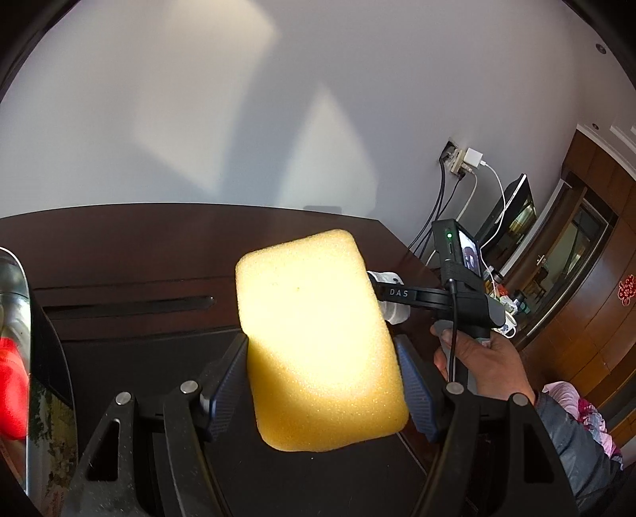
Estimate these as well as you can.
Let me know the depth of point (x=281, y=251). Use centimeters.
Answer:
13.8 cm
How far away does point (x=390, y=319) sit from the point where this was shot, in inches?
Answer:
12.1 in
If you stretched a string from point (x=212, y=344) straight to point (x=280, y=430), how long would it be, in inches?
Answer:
5.3 in
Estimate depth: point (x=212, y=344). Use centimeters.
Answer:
20.4 cm
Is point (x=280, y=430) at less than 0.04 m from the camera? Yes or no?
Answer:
no
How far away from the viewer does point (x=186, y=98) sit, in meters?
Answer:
0.245 m
